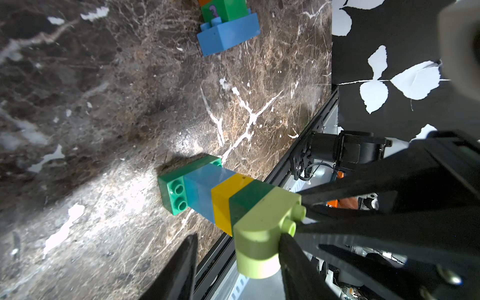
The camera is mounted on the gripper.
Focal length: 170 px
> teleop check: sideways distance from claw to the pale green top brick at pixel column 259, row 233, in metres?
0.012 metres to the right
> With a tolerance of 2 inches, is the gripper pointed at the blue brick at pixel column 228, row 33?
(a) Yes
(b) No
b
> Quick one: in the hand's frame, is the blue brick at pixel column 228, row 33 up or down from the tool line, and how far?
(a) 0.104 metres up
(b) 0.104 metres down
a
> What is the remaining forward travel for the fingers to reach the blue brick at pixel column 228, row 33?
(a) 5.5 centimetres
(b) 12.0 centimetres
b
